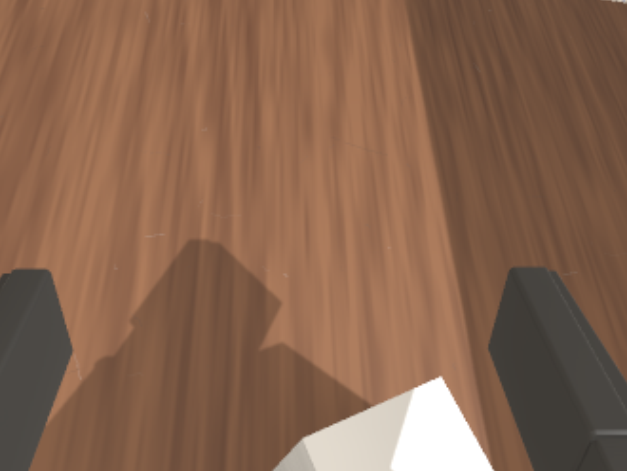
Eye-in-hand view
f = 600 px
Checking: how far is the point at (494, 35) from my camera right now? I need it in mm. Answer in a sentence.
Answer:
The z-distance from the camera to the point at (494, 35) is 292 millimeters.
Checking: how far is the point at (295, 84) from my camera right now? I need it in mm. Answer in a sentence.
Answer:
The z-distance from the camera to the point at (295, 84) is 244 millimeters.
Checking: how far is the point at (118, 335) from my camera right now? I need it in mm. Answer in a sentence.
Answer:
The z-distance from the camera to the point at (118, 335) is 175 millimeters.
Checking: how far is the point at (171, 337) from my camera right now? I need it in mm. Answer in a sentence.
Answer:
The z-distance from the camera to the point at (171, 337) is 178 millimeters.
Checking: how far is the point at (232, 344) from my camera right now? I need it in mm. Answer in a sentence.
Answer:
The z-distance from the camera to the point at (232, 344) is 182 millimeters.
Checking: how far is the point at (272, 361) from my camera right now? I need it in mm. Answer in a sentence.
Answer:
The z-distance from the camera to the point at (272, 361) is 182 millimeters.
